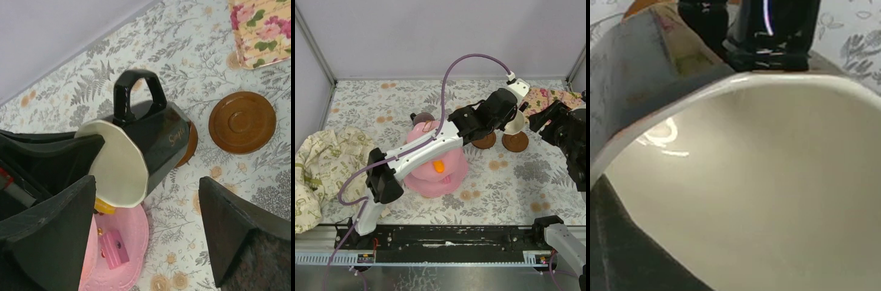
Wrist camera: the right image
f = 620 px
By my estimate, the mug at (775, 182) is 16.2cm from the camera.
From the spot at pixel (745, 235) to the mug at (775, 182) it is 1.6cm.
By my estimate, the spot at pixel (779, 148) is 15.9cm from the camera.
Taking depth into account, the spot at pixel (779, 148) and the spot at pixel (599, 148) are 5.9cm apart.
The spot at pixel (797, 194) lies at a distance from the spot at pixel (813, 227) of about 0.9cm.
Of the spot at pixel (817, 45) and the spot at pixel (813, 227), the more remote from the camera is the spot at pixel (817, 45).
The camera is separated from the spot at pixel (782, 169) by 16.0cm.
The distance from the camera to the spot at pixel (599, 148) is 11.1cm.
